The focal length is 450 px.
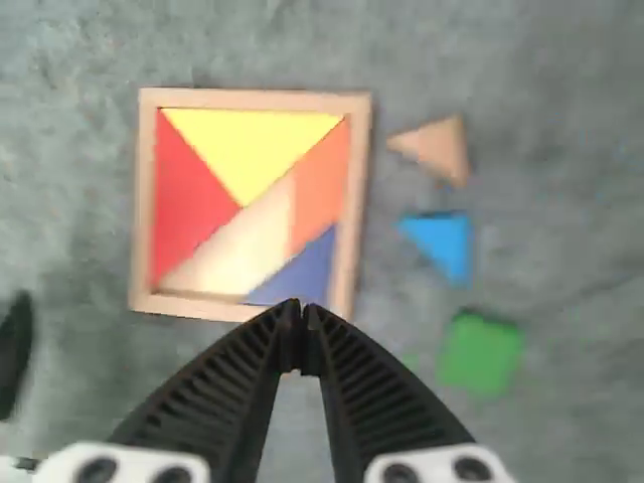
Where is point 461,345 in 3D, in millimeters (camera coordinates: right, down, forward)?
(67, 54, 235)

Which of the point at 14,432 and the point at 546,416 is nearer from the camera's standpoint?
the point at 546,416

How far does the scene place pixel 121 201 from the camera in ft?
0.842

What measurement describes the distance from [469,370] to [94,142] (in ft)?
0.783

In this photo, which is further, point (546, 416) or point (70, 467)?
point (546, 416)

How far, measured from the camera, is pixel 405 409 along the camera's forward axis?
0.290 feet

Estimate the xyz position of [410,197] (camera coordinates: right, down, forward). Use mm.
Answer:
(41, -23, 238)

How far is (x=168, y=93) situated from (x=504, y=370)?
22.5cm

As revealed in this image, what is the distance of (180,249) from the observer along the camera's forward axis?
0.244 m

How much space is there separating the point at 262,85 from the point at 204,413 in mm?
193

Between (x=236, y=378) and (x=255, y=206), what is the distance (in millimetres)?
155

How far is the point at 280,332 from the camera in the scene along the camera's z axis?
4.39 inches

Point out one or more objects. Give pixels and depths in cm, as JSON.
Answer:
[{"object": "tan triangle", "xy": [433, 146], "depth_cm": 22.5}, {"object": "square wooden tray", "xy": [144, 201], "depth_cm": 24.4}, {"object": "green square", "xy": [482, 352], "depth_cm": 23.4}, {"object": "yellow triangle", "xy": [253, 146], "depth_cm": 23.4}, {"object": "blue triangle", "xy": [438, 243], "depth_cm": 22.9}, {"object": "red triangle", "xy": [186, 201], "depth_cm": 24.1}]

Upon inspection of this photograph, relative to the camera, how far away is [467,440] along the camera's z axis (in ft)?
0.264

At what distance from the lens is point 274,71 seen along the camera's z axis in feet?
0.781

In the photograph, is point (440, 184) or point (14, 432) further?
point (14, 432)

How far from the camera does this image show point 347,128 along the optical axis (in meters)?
0.228

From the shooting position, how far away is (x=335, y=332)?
11.3 cm
